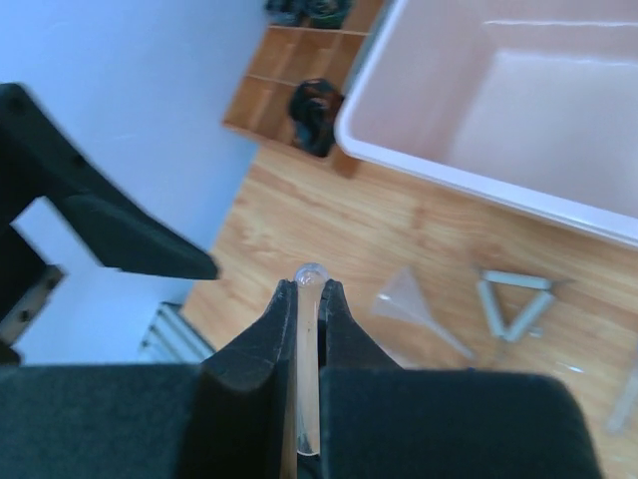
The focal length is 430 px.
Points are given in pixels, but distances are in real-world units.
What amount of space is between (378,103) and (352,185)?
16.3cm

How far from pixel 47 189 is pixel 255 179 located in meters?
0.475

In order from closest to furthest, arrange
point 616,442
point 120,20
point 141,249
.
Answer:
point 141,249 → point 616,442 → point 120,20

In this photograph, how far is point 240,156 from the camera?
73.6cm

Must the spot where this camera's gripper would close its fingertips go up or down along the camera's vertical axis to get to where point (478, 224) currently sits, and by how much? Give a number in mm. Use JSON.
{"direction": "up", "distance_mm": 34}

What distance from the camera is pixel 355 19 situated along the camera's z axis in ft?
1.859

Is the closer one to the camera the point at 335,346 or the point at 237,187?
the point at 335,346

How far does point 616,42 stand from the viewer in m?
0.365

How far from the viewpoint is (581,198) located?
36.9cm

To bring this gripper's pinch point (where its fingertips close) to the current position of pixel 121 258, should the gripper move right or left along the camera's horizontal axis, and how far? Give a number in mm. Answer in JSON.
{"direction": "left", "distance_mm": 102}

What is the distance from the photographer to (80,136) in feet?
1.850

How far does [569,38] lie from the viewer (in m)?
0.390

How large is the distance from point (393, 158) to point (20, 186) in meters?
0.241

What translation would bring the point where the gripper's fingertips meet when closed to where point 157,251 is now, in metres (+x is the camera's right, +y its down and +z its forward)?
(-0.079, -0.012, 0.065)

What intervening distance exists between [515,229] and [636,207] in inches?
3.79

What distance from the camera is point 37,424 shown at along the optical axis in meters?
0.032

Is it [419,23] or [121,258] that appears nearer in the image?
[121,258]

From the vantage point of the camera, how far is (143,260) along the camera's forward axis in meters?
0.222

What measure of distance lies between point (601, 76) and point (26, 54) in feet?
2.006

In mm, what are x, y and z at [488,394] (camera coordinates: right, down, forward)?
(13, 12, 32)

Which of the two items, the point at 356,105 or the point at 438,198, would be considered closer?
the point at 356,105

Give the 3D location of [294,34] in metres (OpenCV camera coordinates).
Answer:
(-0.036, -0.307, 0.639)

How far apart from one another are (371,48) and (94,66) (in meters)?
0.367

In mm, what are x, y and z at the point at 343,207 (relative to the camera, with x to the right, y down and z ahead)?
(31, -41, 544)

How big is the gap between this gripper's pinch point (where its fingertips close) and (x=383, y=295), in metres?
0.327

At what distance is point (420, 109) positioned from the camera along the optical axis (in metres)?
0.428

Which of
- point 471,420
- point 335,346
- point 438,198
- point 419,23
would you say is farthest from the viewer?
point 438,198
